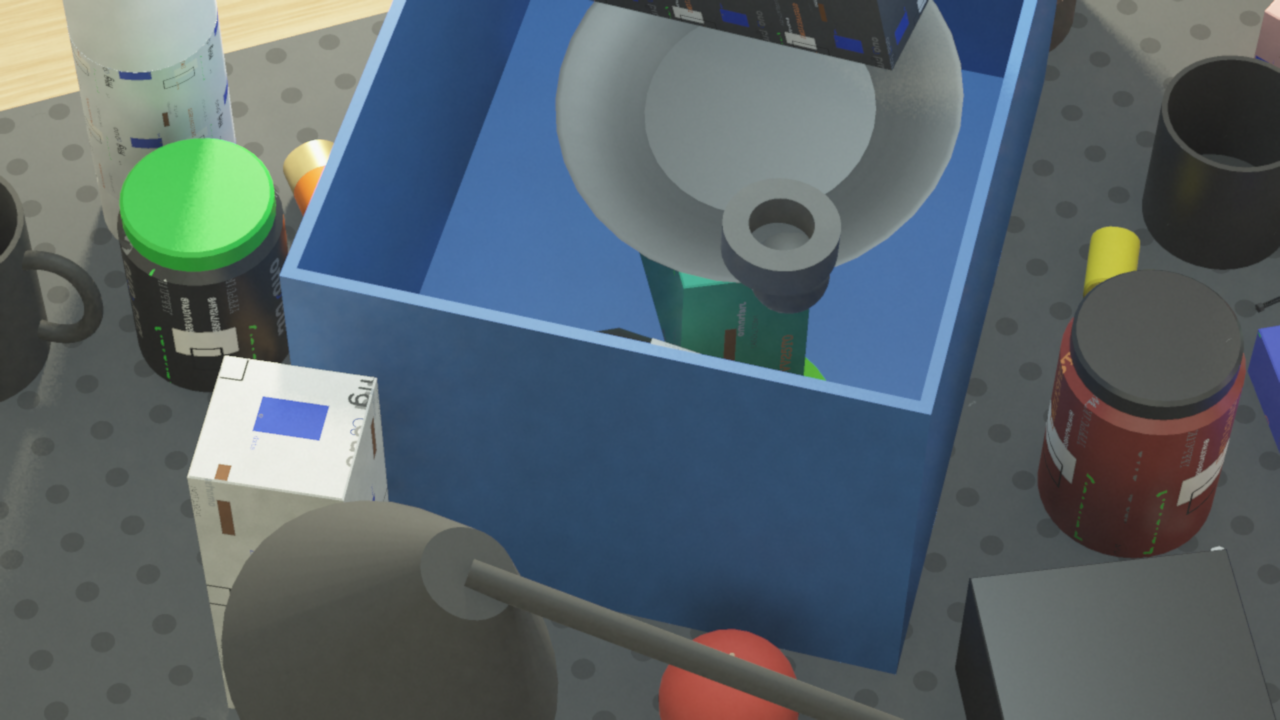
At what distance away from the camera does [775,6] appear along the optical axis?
1649 mm

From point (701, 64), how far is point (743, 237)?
154 mm

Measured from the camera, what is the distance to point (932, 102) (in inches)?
66.22

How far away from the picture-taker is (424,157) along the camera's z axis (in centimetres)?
172.0

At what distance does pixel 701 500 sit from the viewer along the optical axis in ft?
5.133

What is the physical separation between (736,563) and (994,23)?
398mm

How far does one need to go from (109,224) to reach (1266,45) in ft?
2.087

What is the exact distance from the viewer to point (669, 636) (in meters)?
1.309

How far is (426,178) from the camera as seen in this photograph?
173.5 centimetres

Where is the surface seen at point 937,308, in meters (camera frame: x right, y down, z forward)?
(0.158, -0.027, 1.773)

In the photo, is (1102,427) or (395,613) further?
(1102,427)

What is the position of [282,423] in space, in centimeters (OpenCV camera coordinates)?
(-15.9, 2.8, 148.5)

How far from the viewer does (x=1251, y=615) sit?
5.460 ft

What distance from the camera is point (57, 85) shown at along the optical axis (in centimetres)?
286.2

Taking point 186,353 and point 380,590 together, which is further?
point 186,353

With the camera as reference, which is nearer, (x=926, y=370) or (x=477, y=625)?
(x=477, y=625)

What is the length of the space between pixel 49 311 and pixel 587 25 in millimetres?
326
